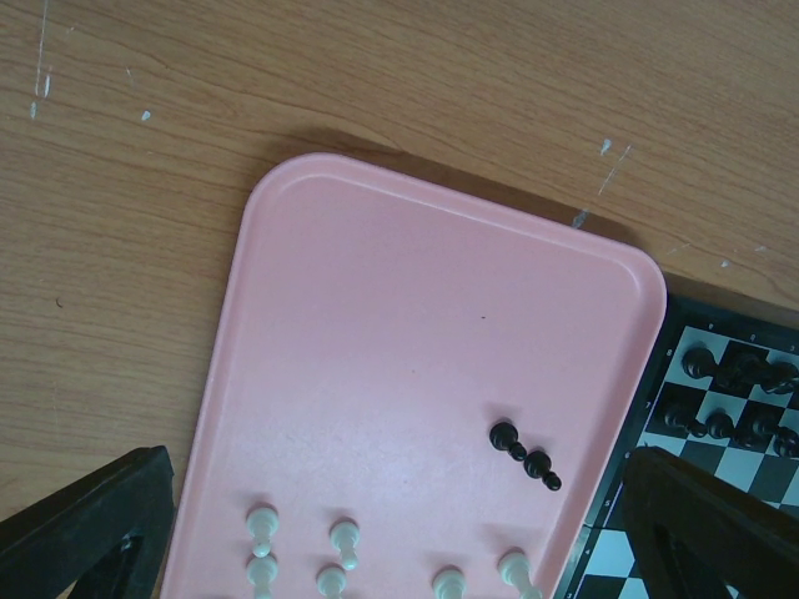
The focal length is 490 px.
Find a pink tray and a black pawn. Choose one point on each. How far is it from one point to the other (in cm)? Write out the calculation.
Pink tray: at (403, 312), depth: about 24.0 cm
Black pawn: at (503, 436), depth: about 26.4 cm
Offset in the image plane: about 8.7 cm
Depth offset = 26.4 - 24.0 = 2.4 cm
Straight-line distance = sqrt(offset in the image plane^2 + depth offset^2) = sqrt(8.7^2 + 2.4^2) = 9.0 cm
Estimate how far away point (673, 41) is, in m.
0.240
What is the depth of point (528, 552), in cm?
29.4
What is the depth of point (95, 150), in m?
0.195
